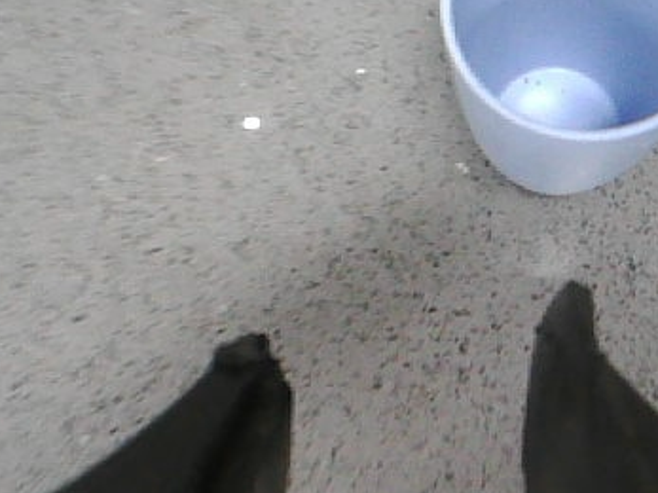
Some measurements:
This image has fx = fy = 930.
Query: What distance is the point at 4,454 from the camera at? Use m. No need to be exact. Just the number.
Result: 0.35
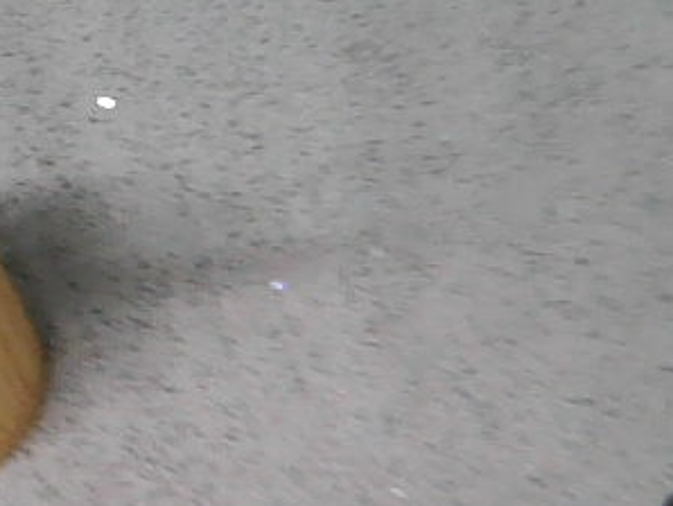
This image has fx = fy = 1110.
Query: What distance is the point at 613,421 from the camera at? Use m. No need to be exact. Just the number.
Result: 0.33
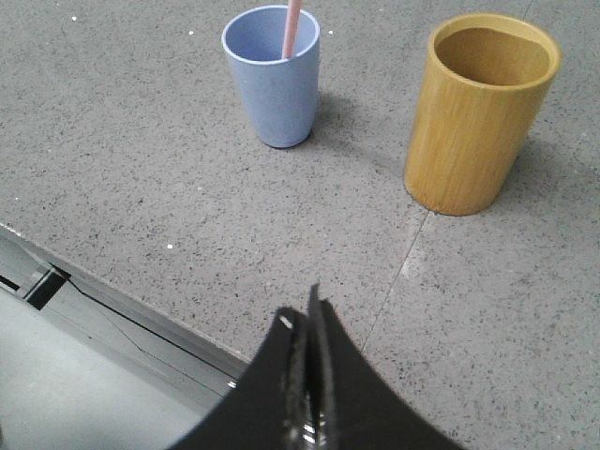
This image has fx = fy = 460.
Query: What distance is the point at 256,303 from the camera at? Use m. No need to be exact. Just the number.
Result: 0.35
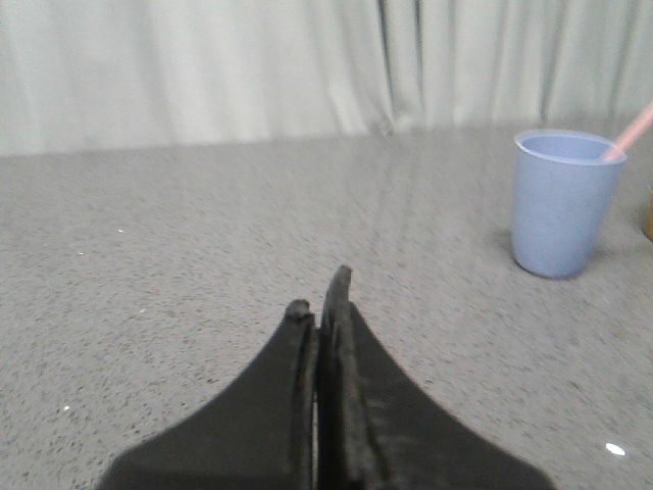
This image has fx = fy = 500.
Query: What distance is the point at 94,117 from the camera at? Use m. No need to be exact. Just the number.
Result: 0.71
